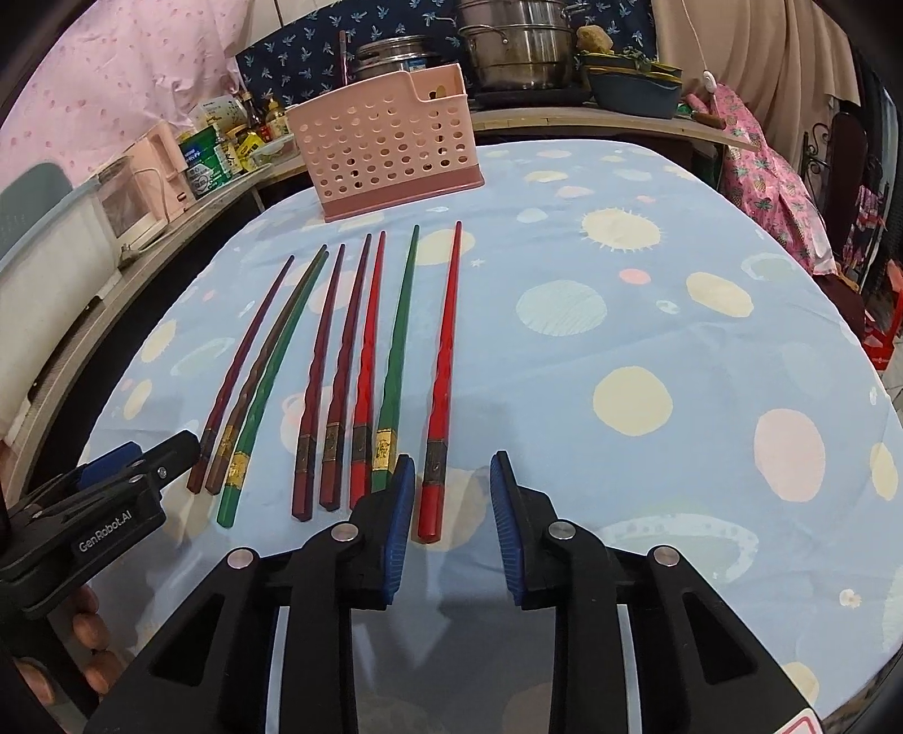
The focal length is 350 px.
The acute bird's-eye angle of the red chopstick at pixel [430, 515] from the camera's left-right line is 84 degrees.
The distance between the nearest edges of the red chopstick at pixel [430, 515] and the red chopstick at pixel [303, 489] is 1.9 in.
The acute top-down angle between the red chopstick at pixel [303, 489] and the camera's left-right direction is 90 degrees.
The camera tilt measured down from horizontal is 46 degrees.
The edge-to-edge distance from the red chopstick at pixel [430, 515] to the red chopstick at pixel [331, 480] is 1.4 in.
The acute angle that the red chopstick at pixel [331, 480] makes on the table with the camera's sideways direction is 87 degrees.
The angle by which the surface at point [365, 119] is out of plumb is 0 degrees.
